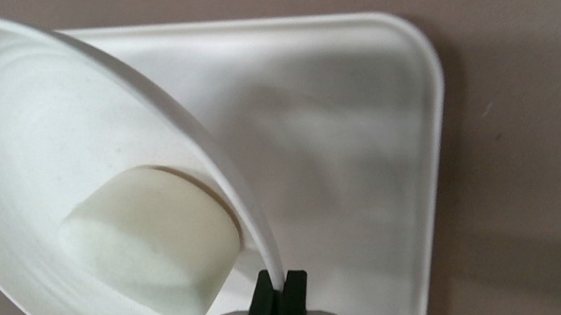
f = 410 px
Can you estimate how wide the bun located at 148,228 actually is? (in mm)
roughly 64 millimeters

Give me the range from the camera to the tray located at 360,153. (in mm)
roughly 207 millimeters

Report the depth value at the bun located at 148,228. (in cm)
roughly 15.5 centimeters

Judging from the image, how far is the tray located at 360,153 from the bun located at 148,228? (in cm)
roughly 10.5 centimeters

